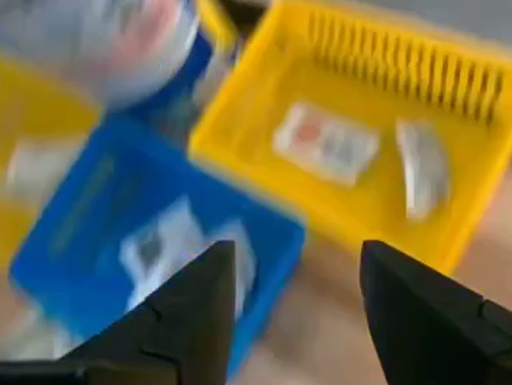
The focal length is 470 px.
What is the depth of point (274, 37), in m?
0.283
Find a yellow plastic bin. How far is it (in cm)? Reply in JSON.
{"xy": [377, 69], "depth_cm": 28.5}
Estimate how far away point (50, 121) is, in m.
0.386
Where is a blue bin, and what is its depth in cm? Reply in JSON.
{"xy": [129, 176], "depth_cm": 32.2}
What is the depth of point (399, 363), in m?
0.084
